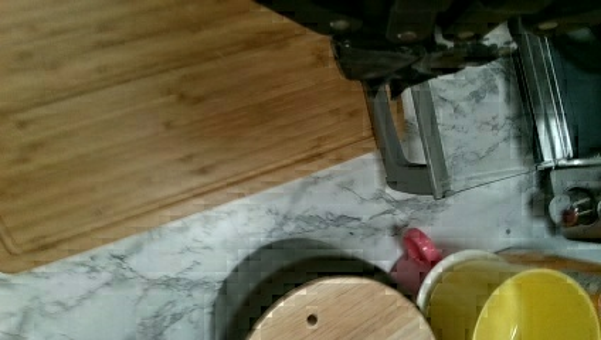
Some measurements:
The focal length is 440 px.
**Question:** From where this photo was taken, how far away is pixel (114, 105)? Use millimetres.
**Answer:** about 394 millimetres

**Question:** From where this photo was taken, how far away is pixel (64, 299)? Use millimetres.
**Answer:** about 393 millimetres

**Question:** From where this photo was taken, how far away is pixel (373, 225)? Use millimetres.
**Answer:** about 461 millimetres

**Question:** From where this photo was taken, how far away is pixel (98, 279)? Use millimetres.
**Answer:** about 400 millimetres

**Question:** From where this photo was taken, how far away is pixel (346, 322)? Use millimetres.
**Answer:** about 288 millimetres

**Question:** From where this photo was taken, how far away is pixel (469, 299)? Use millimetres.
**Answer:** about 318 millimetres

